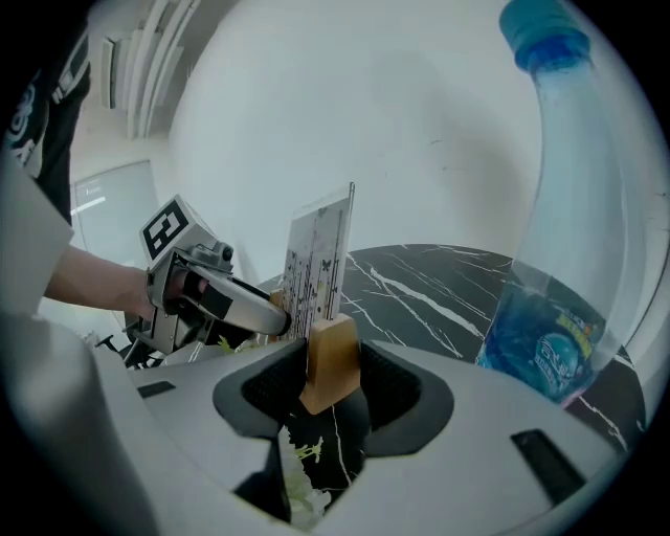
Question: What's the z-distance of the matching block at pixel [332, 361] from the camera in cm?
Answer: 9.8

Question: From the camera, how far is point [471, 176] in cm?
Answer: 30.5

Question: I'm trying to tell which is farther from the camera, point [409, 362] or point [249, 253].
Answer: point [249, 253]

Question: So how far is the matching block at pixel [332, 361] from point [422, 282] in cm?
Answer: 24.8

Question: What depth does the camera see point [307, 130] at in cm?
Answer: 47.3

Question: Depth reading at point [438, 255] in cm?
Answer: 35.1

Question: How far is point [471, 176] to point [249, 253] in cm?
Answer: 118.9

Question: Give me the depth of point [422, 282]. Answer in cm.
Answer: 27.7

